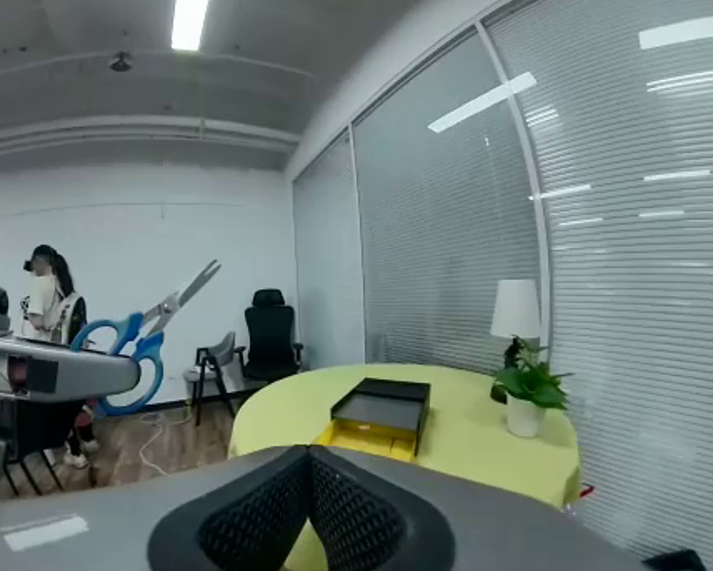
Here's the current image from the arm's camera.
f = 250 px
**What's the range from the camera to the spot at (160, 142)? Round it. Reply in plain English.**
The camera is separated from the spot at (160, 142) by 207 cm.

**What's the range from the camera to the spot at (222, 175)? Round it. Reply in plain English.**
The camera is separated from the spot at (222, 175) by 245 cm.

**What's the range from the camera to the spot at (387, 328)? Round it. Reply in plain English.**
The camera is separated from the spot at (387, 328) by 158 cm.

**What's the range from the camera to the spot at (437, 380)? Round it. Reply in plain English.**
The camera is separated from the spot at (437, 380) by 97 cm.

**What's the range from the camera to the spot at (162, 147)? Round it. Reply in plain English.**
The camera is separated from the spot at (162, 147) by 208 cm.

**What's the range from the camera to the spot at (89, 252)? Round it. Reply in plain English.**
The camera is separated from the spot at (89, 252) by 162 cm.

